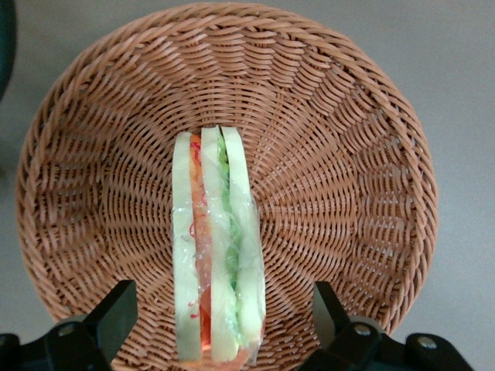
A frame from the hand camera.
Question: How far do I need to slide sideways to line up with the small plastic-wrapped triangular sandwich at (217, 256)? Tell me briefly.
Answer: Probably 0.2 inches left.

